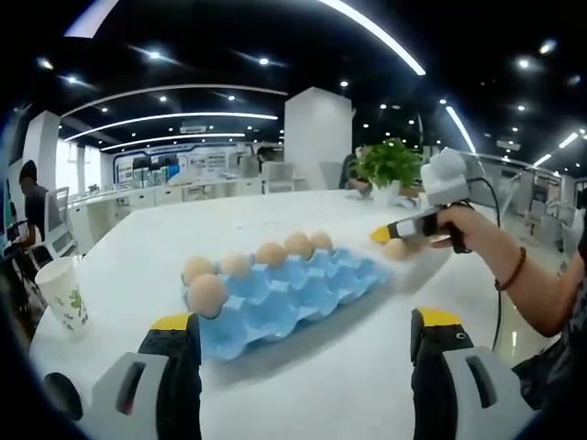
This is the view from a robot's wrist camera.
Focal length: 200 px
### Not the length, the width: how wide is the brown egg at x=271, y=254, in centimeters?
3.6 centimeters or so.

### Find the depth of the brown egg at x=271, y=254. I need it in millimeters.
About 241 millimeters.

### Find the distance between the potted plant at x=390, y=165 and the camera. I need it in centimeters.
79.3 centimeters or so.

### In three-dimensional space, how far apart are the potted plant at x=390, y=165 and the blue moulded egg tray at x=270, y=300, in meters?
Somewhere around 0.827 meters.

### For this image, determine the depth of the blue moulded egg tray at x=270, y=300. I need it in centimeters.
17.6 centimeters from the camera.

